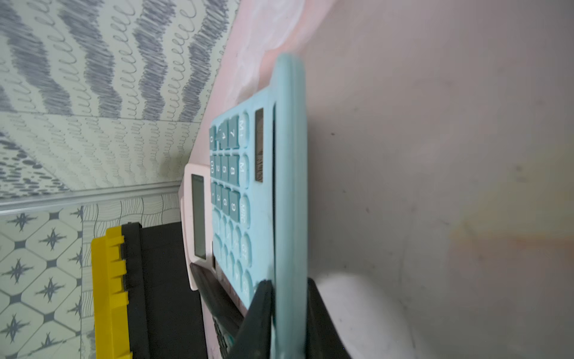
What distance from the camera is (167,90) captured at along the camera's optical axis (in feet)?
0.993

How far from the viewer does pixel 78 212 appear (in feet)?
1.893

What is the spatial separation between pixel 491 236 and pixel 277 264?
0.065m

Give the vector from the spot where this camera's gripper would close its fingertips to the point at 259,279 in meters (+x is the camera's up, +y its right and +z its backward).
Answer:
(0.003, -0.013, -0.003)

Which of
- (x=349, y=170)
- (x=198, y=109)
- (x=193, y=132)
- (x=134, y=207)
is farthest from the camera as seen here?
(x=134, y=207)

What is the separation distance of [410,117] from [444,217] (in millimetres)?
34

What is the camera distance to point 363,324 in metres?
0.097

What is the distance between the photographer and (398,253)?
0.080 meters

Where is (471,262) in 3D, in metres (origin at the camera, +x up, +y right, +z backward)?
(-0.025, 0.058, -0.062)

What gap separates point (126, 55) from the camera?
0.238m

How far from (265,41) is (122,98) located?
26.6cm

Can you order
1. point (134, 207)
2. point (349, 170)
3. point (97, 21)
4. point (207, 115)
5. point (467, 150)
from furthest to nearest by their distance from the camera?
1. point (134, 207)
2. point (207, 115)
3. point (97, 21)
4. point (349, 170)
5. point (467, 150)

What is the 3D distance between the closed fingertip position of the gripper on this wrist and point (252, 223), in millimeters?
34

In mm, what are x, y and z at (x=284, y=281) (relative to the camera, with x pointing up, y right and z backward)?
(-35, 0, -70)

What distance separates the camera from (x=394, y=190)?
8.0 cm

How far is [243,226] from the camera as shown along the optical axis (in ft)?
0.373

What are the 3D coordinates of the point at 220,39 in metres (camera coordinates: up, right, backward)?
(0.156, -0.079, -0.249)

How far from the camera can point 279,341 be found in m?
0.070

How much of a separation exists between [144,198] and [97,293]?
34.1cm

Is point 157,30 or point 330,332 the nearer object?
point 330,332

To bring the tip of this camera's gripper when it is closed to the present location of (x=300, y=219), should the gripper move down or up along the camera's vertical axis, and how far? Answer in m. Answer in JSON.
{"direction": "up", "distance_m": 0.036}

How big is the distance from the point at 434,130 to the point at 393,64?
0.094 feet

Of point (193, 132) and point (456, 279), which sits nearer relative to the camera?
point (456, 279)

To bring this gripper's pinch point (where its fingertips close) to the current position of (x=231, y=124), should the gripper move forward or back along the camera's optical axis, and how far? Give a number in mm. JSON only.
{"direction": "forward", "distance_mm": 29}

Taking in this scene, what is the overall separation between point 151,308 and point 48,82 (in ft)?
1.283

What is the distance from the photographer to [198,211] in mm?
227

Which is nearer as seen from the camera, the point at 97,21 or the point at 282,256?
the point at 282,256
